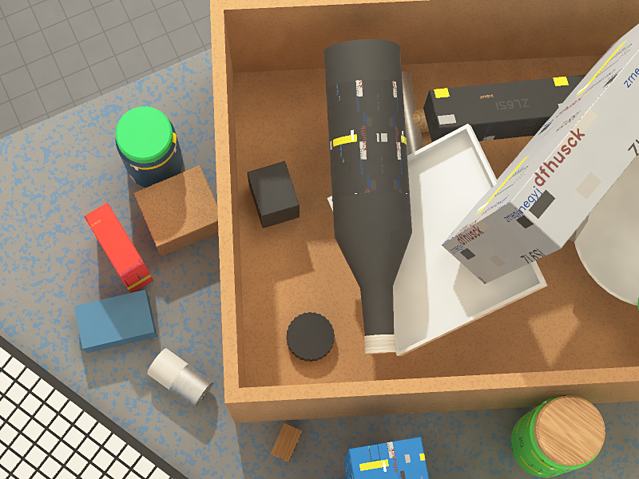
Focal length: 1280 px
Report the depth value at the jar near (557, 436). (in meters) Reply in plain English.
The jar near (557, 436) appears at a camera distance of 1.19 m.
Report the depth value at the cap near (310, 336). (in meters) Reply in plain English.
In this image, the depth of the cap near (310, 336) is roughly 1.33 m.
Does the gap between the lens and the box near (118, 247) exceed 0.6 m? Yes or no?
yes
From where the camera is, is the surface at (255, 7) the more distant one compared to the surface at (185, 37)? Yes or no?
no
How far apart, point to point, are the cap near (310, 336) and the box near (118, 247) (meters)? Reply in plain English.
Straight-line distance, the cap near (310, 336) to the box near (118, 247): 0.22 m.
